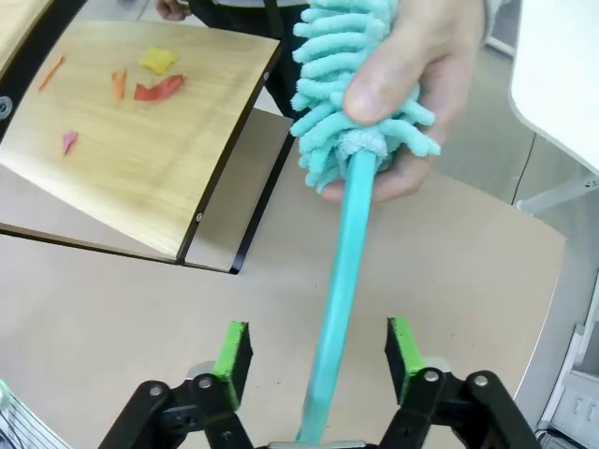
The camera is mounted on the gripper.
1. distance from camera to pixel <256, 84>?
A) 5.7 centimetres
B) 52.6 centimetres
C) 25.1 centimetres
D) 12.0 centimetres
C
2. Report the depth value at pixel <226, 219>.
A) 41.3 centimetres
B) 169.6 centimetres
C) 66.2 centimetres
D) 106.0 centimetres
A
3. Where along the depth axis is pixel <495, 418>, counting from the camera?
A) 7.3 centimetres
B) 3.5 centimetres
A
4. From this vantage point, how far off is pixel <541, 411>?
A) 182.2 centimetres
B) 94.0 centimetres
B
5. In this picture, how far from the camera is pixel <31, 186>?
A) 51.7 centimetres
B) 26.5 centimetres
A
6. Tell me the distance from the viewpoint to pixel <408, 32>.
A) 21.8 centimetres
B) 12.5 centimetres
B
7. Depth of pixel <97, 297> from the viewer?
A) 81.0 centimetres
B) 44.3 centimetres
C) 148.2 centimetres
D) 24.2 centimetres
B
